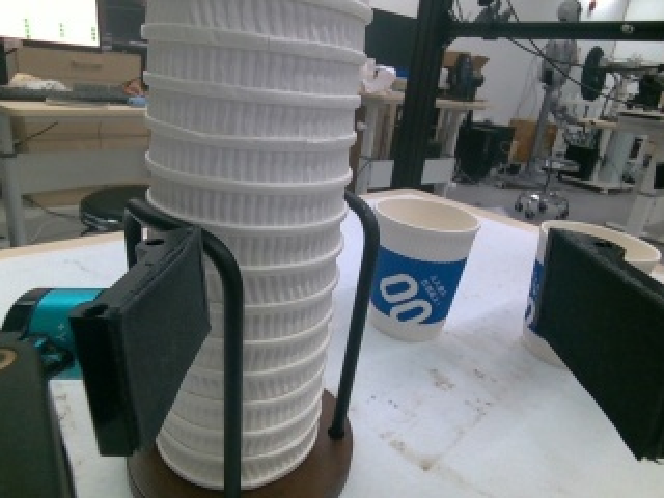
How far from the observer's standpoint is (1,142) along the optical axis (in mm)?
1481

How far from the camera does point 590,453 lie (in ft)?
0.82

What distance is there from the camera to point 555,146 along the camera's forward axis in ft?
16.56

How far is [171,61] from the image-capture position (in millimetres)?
138

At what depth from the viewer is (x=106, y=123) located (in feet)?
6.07

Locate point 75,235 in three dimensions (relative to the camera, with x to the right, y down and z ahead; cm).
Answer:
(-115.8, -6.1, 202.6)

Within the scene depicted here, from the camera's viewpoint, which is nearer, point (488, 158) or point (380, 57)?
point (380, 57)

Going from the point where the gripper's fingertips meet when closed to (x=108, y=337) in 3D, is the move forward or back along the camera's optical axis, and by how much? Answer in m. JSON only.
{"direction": "back", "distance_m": 0.051}

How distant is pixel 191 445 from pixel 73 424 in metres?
0.09

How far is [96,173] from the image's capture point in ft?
5.92

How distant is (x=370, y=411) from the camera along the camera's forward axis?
26.2cm

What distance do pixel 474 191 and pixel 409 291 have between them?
3.70 metres

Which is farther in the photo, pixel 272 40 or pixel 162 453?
pixel 162 453

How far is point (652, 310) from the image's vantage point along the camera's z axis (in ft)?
0.23

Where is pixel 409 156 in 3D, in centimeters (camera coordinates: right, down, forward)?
(26.8, -31.8, 155.2)

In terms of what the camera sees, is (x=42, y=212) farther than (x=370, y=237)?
Yes

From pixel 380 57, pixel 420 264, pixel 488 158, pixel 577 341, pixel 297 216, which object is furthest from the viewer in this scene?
pixel 488 158

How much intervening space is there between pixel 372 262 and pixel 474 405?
0.463 ft

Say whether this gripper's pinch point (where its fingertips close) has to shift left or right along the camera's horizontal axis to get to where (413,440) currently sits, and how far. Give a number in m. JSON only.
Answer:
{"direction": "right", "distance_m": 0.035}

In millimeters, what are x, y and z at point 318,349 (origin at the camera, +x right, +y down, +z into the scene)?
(-6, 44, 196)

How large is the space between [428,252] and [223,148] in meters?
0.19

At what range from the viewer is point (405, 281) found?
313mm

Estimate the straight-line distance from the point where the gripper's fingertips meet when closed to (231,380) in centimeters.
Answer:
7.0

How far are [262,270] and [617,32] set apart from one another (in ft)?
4.09

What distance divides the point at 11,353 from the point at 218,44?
0.328 feet

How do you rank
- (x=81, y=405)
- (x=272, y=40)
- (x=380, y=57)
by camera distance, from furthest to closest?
1. (x=380, y=57)
2. (x=81, y=405)
3. (x=272, y=40)

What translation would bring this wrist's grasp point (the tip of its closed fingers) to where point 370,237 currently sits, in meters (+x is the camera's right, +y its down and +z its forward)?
(0.007, -0.012, 0.078)
